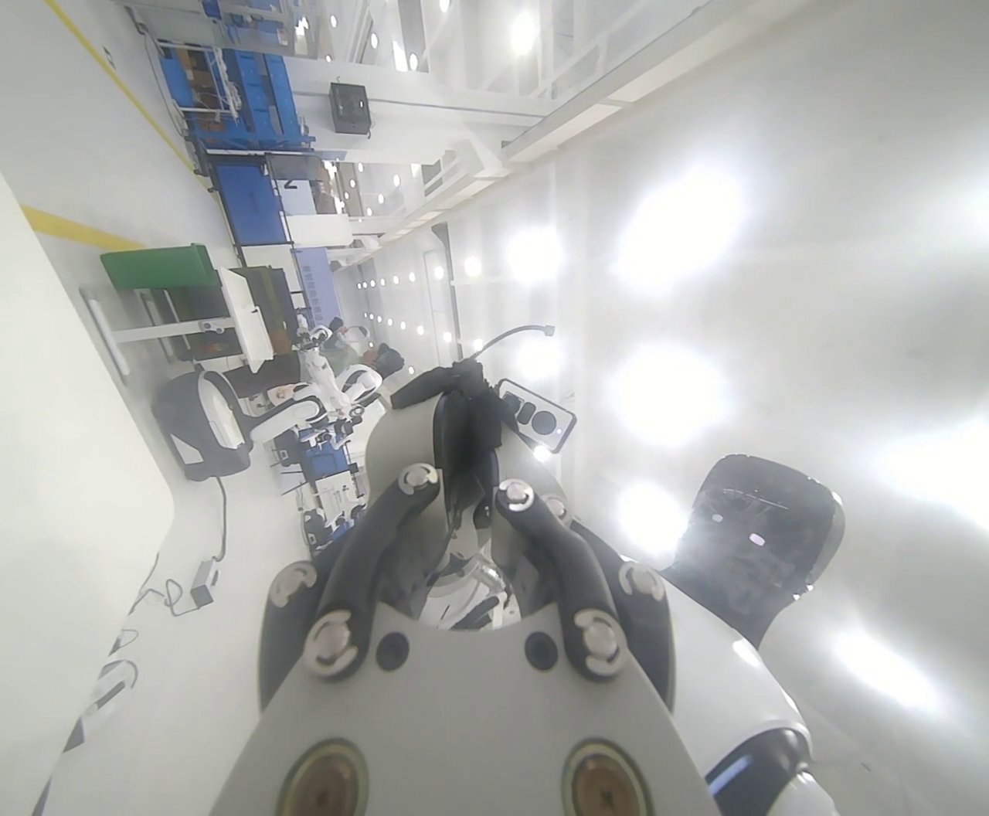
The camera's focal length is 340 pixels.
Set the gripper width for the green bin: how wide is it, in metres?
0.23

